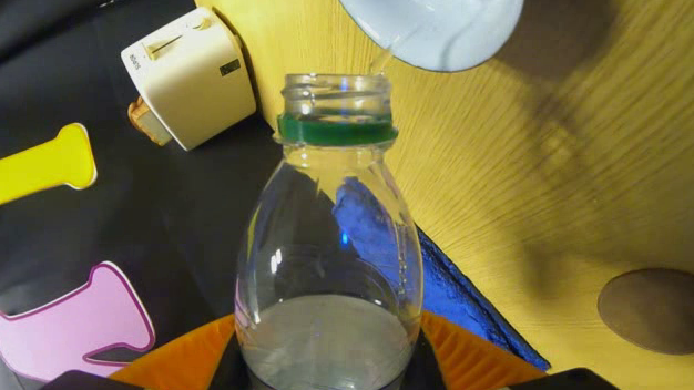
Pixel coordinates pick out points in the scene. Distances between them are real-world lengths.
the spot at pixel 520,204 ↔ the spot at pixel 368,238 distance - 13.7 cm
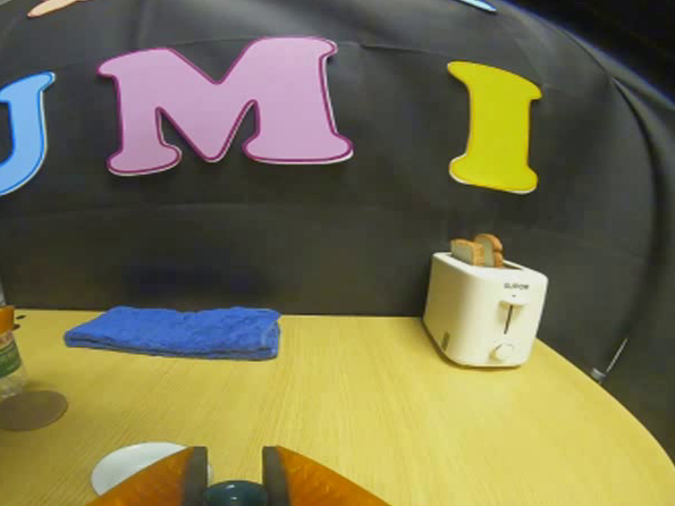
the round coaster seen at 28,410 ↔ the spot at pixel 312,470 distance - 36.5 cm
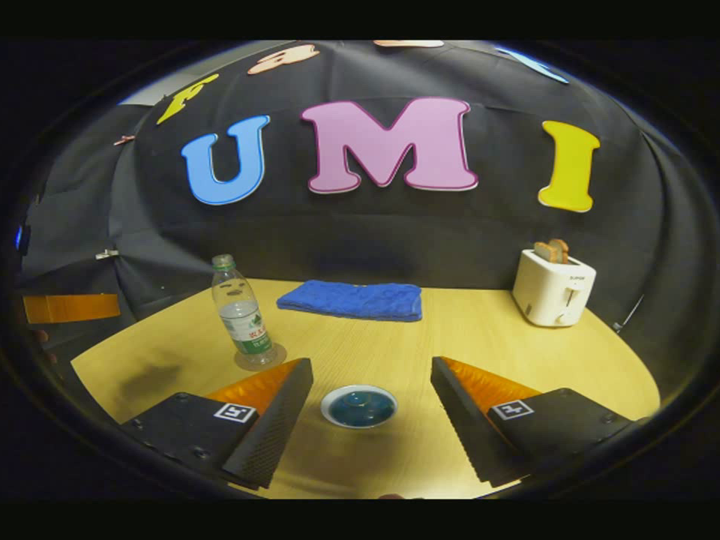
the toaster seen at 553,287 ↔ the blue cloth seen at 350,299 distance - 43.9 cm
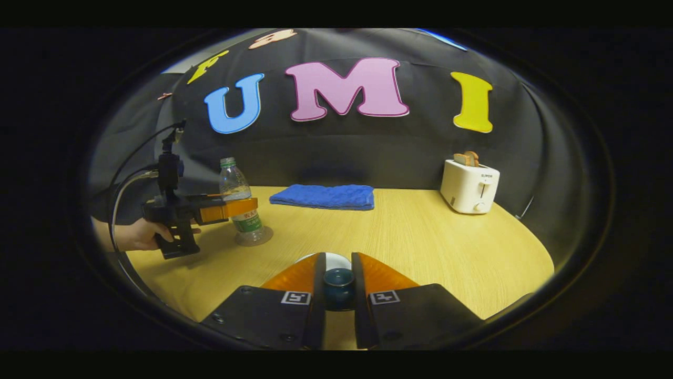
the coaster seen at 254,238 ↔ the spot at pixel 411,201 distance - 46.3 cm
